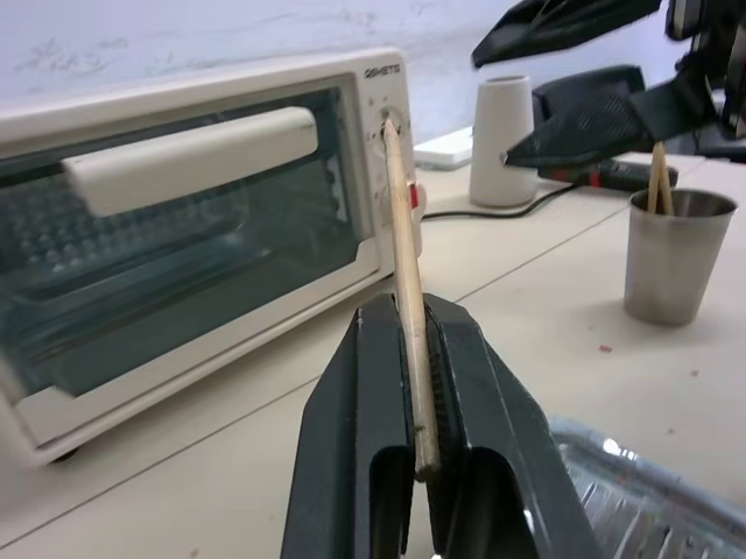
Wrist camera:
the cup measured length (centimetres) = 10
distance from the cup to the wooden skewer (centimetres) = 26
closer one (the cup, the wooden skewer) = wooden skewer
